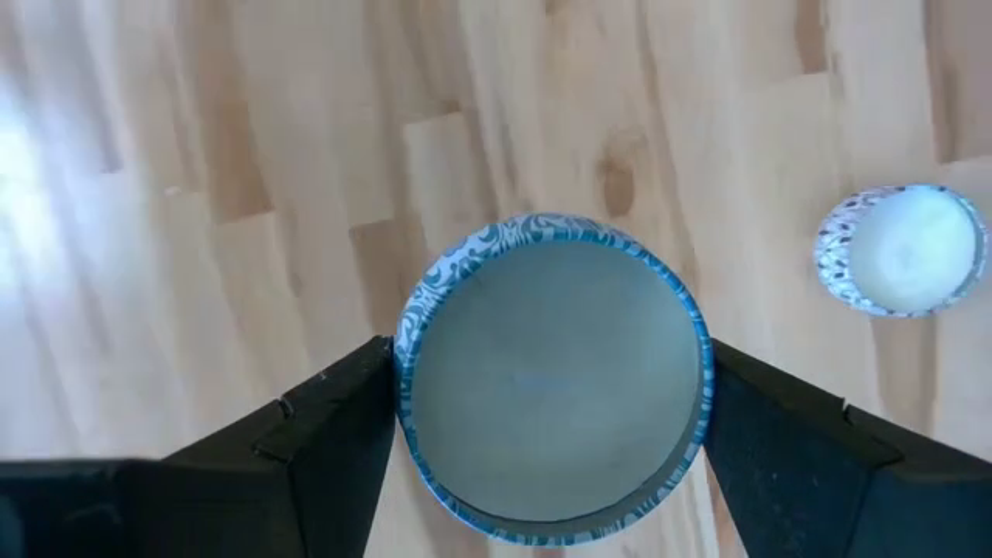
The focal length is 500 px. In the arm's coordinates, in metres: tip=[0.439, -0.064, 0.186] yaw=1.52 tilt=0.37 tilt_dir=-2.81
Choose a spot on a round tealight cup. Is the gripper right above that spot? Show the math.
Round tealight cup: at (543, 372)
Where the gripper would land: (545, 371)
Gap right in the picture ~ 0.001 m
Gap up in the picture ~ 0.001 m
Picture right, in the arm's axes = (cos(yaw), sin(yaw)) = (cos(1.52), sin(1.52)) = (0.051, 0.999)
Picture up, in the arm's axes = (-sin(yaw), cos(yaw)) = (-0.999, 0.051)
Move = gap right * picture right + gap up * picture up = 0.001 * (0.051, 0.999) + 0.001 * (-0.999, 0.051) = (-0.001, 0.001) m
New position = tip + move = (0.439, -0.064) + (-0.001, 0.001) = (0.438, -0.063) m
Length of the move = sqrt((-0.001)**2 + 0.001**2) = 0.001 m
Lined up (within 0.02 m)? 0.001 < 0.02, so yes
